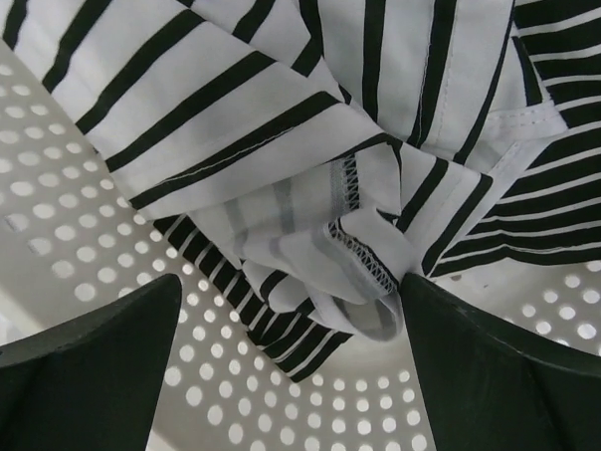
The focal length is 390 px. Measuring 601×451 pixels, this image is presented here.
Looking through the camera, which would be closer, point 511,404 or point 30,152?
point 511,404

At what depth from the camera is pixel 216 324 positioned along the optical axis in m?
0.180

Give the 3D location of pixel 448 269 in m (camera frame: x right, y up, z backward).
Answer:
(0.069, -0.020, -0.180)

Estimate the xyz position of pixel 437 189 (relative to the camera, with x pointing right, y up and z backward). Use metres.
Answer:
(0.047, 0.012, -0.135)

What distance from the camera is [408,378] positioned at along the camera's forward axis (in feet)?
0.622

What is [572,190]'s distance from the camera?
0.139 m

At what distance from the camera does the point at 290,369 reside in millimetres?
189

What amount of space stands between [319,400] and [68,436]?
13.2 cm

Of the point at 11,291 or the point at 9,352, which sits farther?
the point at 11,291

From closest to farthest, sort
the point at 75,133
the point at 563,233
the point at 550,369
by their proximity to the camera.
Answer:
1. the point at 550,369
2. the point at 563,233
3. the point at 75,133

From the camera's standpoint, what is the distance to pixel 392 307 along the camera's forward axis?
0.139 metres

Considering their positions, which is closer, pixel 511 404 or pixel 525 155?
pixel 511 404

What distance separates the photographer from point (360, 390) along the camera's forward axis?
193 millimetres

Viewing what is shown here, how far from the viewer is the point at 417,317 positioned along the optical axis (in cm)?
13.2

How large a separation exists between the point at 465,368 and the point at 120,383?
0.282 feet

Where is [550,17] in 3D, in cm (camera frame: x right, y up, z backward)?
(7.1, 5.9, -11.0)

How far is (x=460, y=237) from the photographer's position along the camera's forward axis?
14.8 cm

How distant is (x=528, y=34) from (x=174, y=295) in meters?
0.142

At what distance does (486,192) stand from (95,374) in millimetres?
133

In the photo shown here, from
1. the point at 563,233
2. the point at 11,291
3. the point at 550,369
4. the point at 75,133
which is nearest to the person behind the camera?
the point at 550,369

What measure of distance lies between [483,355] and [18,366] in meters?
0.090

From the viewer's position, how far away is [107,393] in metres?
0.090

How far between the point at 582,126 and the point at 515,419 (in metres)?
0.102
